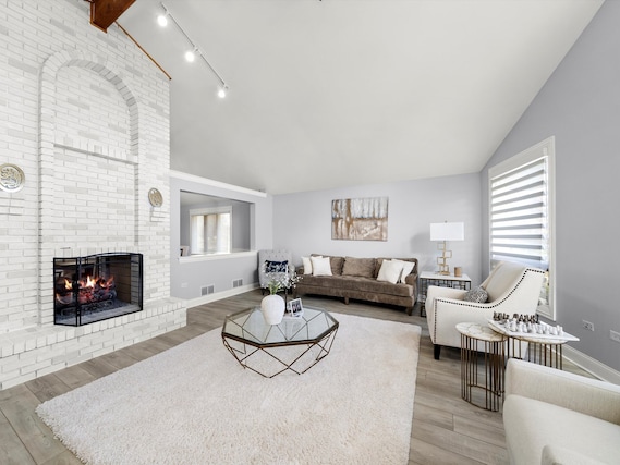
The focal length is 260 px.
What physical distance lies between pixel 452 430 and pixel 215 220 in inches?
270

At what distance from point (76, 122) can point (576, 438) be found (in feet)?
14.6

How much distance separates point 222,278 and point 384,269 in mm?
2960

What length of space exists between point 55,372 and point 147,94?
10.9 ft

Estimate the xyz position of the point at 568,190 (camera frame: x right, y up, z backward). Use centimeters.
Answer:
(247, 41, -271)

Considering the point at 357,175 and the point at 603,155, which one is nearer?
the point at 603,155

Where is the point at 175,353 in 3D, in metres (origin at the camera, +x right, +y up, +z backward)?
(-1.38, -1.23, -2.62)

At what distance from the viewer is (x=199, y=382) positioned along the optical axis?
210cm

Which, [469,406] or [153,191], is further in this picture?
[153,191]

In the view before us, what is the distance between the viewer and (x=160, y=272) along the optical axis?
3.47m

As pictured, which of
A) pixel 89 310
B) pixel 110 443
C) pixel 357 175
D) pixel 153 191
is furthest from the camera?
pixel 357 175

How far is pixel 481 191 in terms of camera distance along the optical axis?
468 centimetres

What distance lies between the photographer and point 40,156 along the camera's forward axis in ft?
7.84

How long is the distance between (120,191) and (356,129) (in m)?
3.33

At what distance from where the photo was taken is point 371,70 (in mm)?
3169

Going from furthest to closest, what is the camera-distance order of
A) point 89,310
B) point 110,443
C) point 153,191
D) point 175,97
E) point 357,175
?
point 357,175 > point 175,97 > point 153,191 > point 89,310 > point 110,443

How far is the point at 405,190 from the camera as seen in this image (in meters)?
5.18

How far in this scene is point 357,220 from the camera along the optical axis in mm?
5529

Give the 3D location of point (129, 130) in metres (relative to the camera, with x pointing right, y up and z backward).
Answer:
(-2.35, 1.32, -3.28)

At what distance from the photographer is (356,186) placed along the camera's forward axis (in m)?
5.57

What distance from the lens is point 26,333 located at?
7.30 ft

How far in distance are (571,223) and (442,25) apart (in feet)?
7.44

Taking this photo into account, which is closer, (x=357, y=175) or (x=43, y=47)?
(x=43, y=47)
